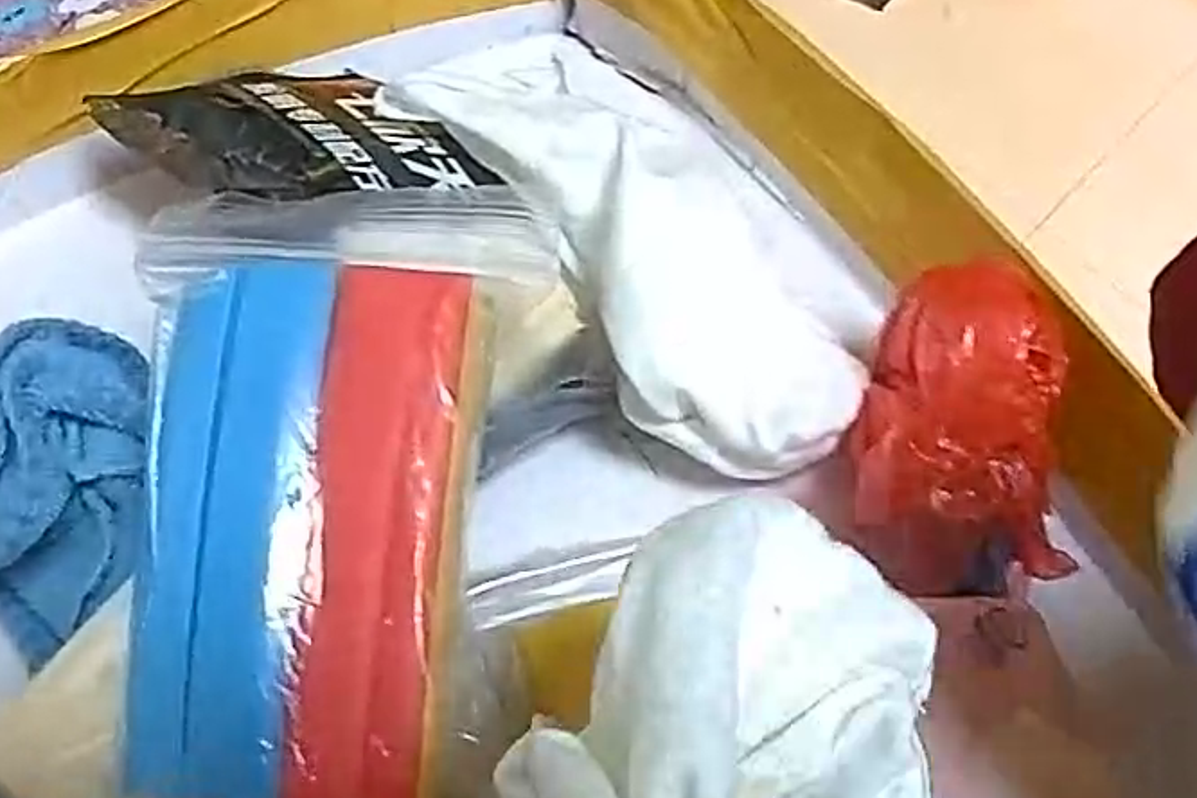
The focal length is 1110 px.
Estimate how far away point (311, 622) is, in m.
0.15
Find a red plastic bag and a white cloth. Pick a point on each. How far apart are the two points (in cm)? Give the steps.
Red plastic bag: pixel (951, 459), depth: about 19.2 cm
White cloth: pixel (732, 371), depth: about 20.1 cm
Offset across the image: about 4.2 cm
Depth offset = 20.1 - 19.2 = 0.9 cm
Distance = sqrt(offset across the image^2 + depth offset^2) = sqrt(4.2^2 + 0.9^2) = 4.3 cm
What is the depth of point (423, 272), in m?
0.16
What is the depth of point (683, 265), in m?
0.20
